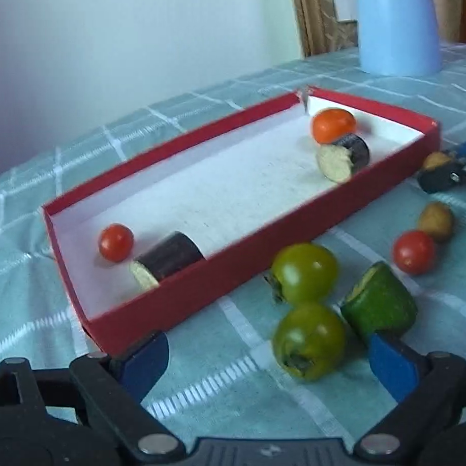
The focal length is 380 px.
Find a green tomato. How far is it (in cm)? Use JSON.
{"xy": [309, 341], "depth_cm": 15.6}
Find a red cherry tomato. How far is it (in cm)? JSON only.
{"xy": [414, 252], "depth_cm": 20.1}
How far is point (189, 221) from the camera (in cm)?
29.4
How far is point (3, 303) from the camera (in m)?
0.250
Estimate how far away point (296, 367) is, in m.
0.156
